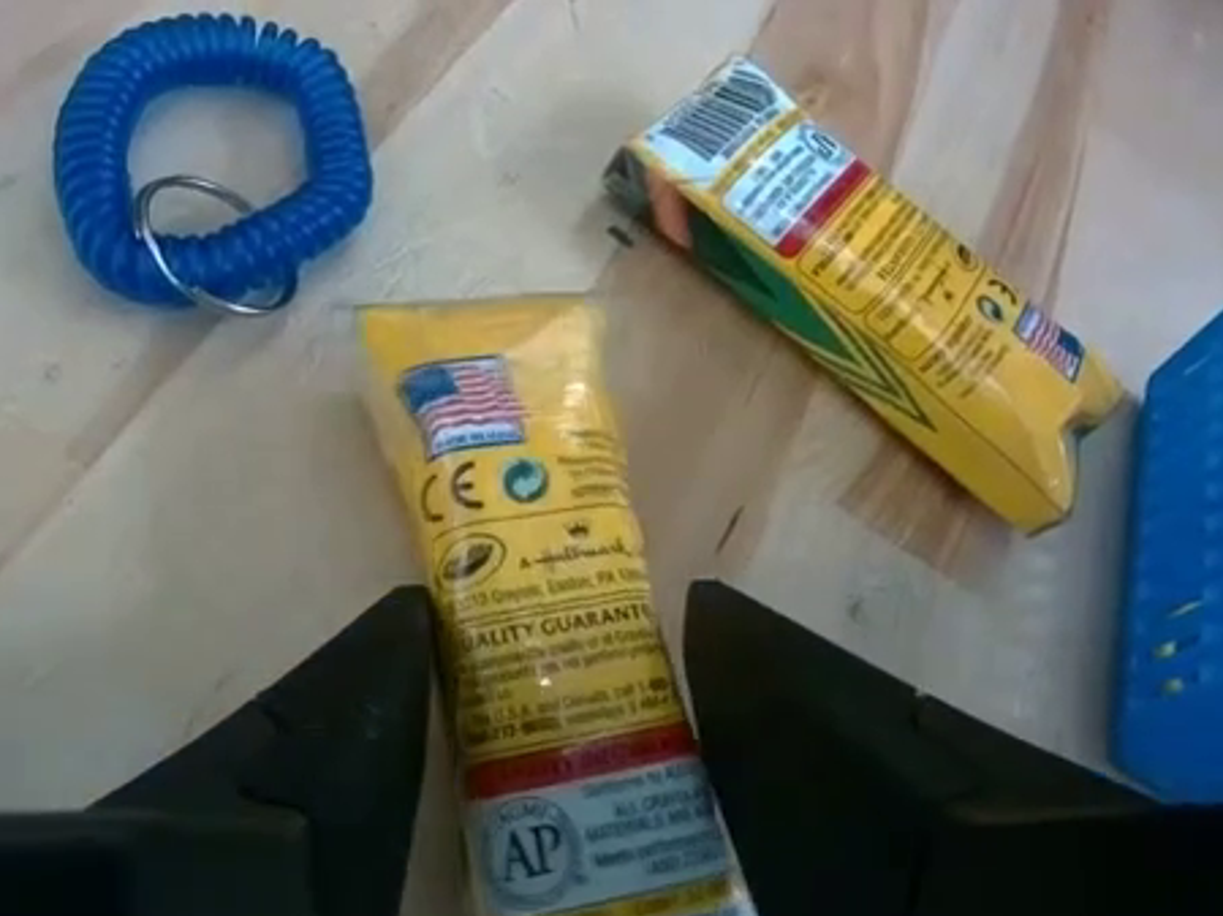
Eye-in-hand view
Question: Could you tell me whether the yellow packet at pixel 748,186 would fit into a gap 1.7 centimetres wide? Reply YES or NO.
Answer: NO

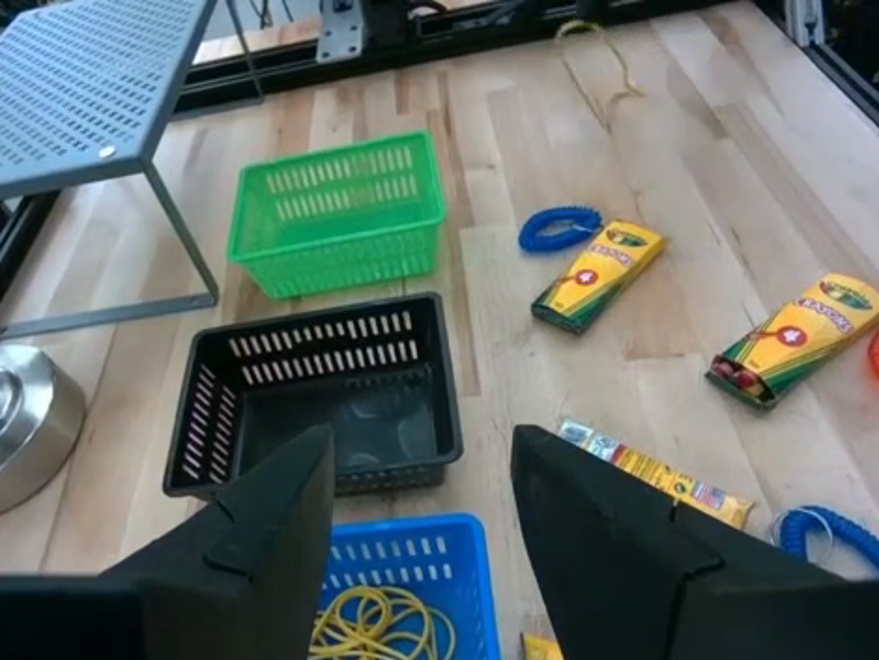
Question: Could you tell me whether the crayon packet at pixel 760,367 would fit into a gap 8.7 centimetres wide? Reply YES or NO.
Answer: YES

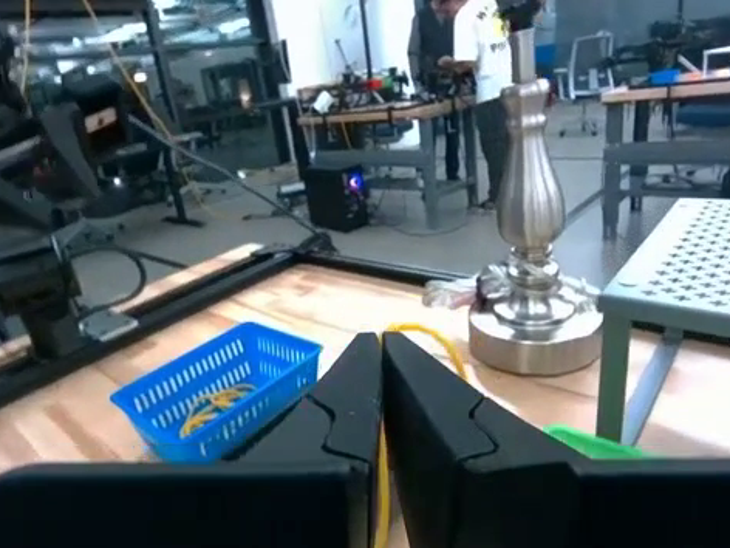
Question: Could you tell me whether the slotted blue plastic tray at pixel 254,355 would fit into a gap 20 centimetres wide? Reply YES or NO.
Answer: YES

